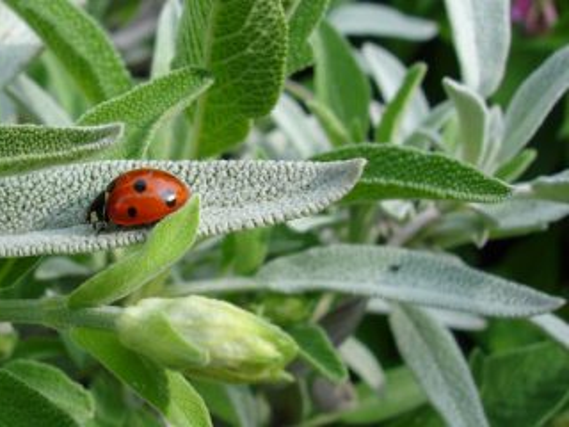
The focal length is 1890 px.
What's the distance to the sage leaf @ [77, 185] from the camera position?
around 0.13 metres
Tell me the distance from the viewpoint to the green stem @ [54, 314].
around 0.13 metres
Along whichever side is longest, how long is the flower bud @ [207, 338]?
around 0.01 metres
